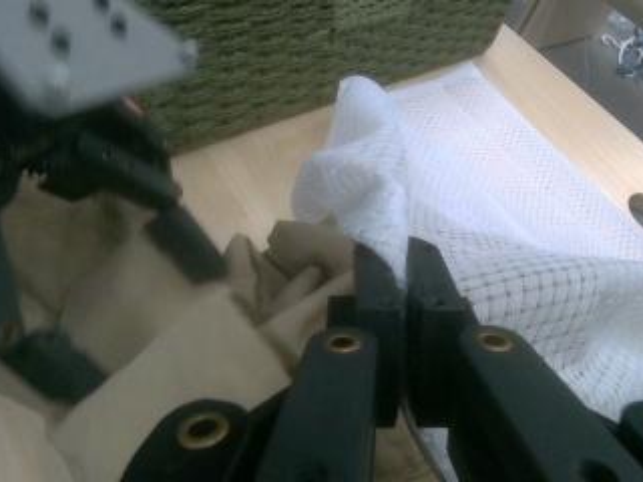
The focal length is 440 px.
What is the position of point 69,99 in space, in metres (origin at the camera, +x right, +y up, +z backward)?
(-0.061, 0.035, -0.110)

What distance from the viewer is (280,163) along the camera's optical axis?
33.1 centimetres

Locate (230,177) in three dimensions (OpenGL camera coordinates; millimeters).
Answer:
(-65, 45, -317)

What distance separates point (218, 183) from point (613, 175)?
0.358 meters

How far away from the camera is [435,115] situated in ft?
1.260

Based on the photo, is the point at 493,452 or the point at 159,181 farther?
the point at 159,181

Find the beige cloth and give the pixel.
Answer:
(187, 340)

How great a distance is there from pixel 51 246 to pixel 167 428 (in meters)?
0.221

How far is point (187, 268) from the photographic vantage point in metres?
0.227

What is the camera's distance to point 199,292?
0.736 ft

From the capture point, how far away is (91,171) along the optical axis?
0.186m

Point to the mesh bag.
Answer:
[547, 231]

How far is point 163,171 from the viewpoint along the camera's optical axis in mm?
217

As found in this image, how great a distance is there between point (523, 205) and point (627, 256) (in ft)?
0.296

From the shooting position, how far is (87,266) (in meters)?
0.238

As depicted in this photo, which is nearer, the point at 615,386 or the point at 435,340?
the point at 435,340

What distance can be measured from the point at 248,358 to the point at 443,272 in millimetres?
113

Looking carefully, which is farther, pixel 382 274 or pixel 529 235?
pixel 529 235

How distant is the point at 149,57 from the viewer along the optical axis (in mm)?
134
